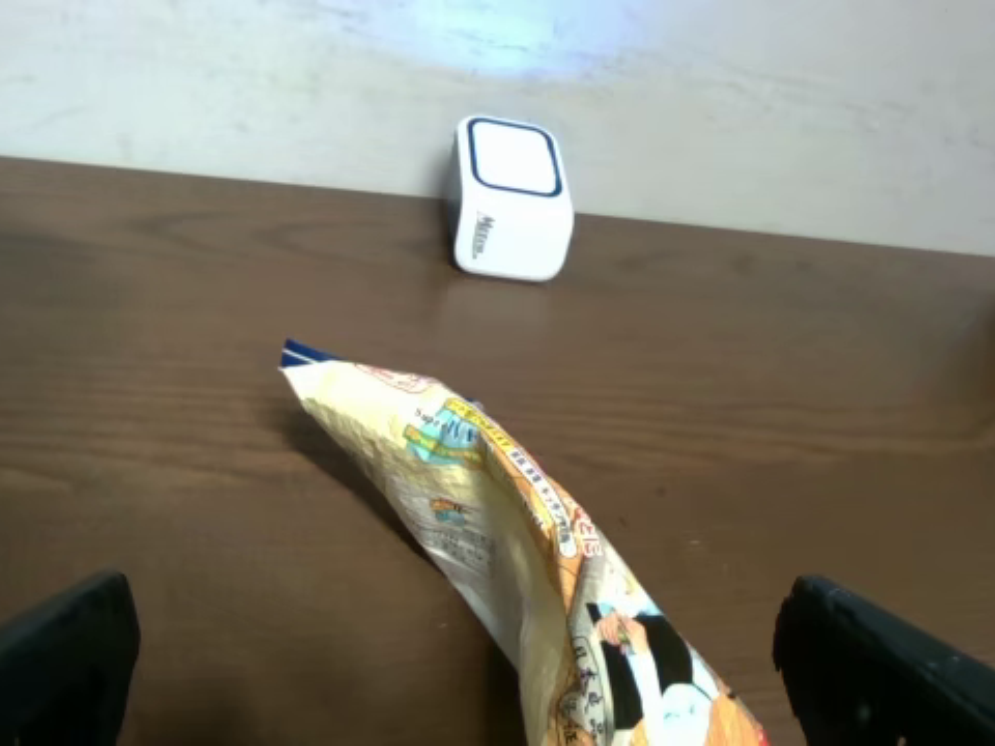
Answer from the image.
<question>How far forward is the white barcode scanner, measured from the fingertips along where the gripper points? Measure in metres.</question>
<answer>about 0.426 m</answer>
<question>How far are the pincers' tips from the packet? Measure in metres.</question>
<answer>about 0.162 m</answer>
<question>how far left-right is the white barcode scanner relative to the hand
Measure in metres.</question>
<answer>right: 0.042 m</answer>
